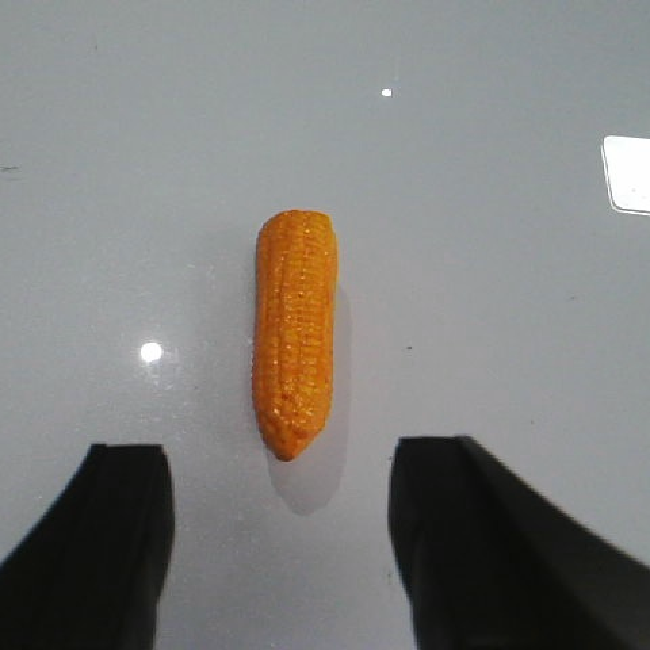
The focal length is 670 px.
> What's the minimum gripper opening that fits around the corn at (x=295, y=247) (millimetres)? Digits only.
37
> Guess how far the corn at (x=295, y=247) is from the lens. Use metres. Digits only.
0.34
